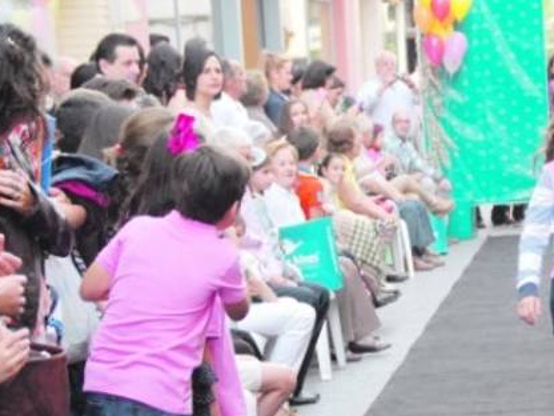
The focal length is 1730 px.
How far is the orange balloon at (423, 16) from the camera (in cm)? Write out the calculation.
Edges: (419, 0), (426, 34)
True span: about 34.1 cm
Span in the image = sqrt((426 - 419)^2 + (34 - 0)^2) = 35 px
Distance = focal length * true span / span in the image = 1730 * 34.1 / 35 = 1685.5 cm
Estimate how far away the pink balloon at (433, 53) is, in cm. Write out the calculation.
Edges: (433, 35), (433, 66)
True span: about 29.7 cm
Span in the image = 66 - 35 = 31 px
Distance = focal length * true span / span in the image = 1730 * 29.7 / 31 = 1657.5 cm
